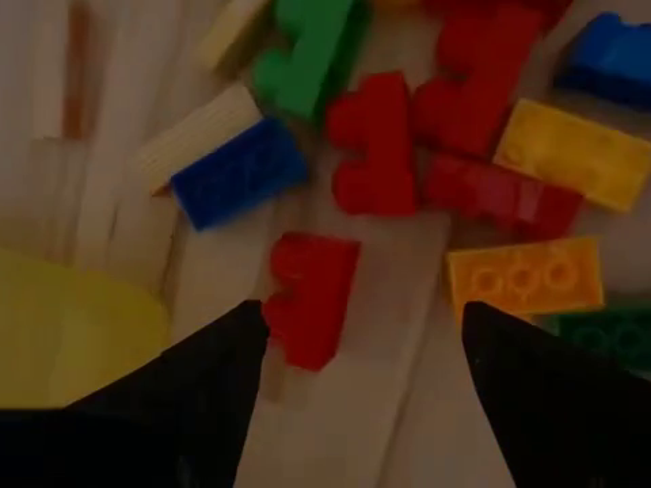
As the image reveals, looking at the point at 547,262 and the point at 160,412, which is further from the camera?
the point at 547,262

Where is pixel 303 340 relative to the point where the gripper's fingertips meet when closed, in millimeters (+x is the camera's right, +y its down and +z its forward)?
(-21, 25, 94)

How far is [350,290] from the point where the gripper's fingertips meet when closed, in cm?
12.5

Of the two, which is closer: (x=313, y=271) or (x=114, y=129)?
(x=313, y=271)

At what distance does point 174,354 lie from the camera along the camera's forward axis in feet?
0.246

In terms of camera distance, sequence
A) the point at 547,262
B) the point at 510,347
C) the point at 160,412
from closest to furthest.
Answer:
the point at 160,412 → the point at 510,347 → the point at 547,262

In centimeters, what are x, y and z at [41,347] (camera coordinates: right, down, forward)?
(-17.2, 6.3, 26.4)

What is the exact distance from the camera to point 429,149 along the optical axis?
21.0 cm

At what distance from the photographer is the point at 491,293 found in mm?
202

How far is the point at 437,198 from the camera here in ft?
0.653

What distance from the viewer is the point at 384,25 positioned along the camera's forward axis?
222 mm

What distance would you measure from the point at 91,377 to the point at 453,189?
0.764 feet

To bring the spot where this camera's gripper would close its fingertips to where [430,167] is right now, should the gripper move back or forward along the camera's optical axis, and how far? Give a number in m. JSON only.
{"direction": "forward", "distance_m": 0.089}

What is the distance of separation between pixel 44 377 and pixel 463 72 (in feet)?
0.953

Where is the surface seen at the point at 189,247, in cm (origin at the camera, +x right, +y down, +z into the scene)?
(-7.6, 0.2, 24.6)

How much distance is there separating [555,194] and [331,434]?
16.9 centimetres

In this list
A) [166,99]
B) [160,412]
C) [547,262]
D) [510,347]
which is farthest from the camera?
[166,99]

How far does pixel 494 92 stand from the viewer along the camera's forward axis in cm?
18.8

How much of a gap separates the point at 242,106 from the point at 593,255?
0.181 metres

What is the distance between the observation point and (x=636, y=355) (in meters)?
0.195

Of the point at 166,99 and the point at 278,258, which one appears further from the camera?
the point at 166,99

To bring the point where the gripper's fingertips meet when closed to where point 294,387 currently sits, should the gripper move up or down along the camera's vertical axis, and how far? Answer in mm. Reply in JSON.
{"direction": "down", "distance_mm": 60}

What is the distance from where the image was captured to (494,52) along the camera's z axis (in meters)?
0.187

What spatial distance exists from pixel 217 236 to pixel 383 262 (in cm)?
9.2

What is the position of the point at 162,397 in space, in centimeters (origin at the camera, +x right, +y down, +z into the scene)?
(-2.2, 2.1, 6.0)

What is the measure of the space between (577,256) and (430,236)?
0.220 ft

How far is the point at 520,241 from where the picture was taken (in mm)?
218
